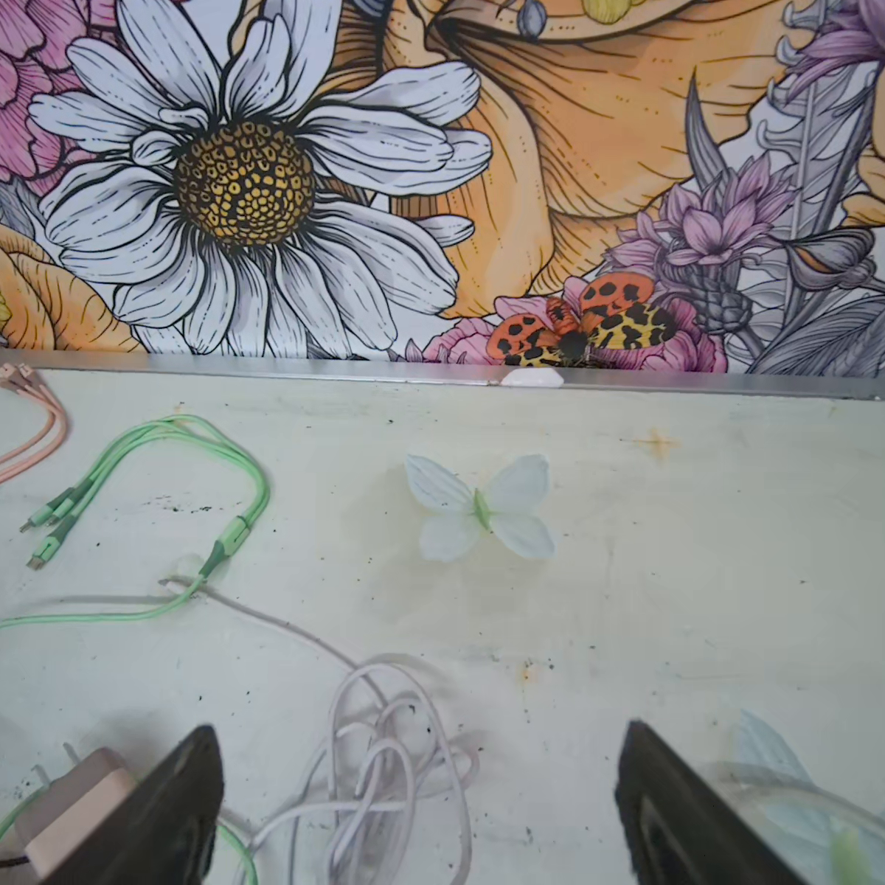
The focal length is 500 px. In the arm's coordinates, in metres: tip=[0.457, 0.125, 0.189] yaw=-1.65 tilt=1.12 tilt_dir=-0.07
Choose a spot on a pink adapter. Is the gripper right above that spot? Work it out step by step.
Pink adapter: at (85, 804)
Going straight down, the gripper lands at: (426, 825)
Error right in the image ≈ -0.153 m
Error up in the image ≈ 0.007 m
Image right, in the arm's axes = (cos(yaw), sin(yaw)) = (cos(-1.65), sin(-1.65)) = (-0.079, -0.997)
Image up, in the arm's axes = (-sin(yaw), cos(yaw)) = (0.997, -0.079)
Move = error right · image right + error up · image up = -0.153 · (-0.079, -0.997) + 0.007 · (0.997, -0.079) = (0.019, 0.152) m
New position = tip + move = (0.457, 0.125) + (0.019, 0.152) = (0.476, 0.277) m
Length of the move = √(0.019² + 0.152²) = 0.153 m
Lined up (within 0.02 m)? 0.153 ≥ 0.02, so no
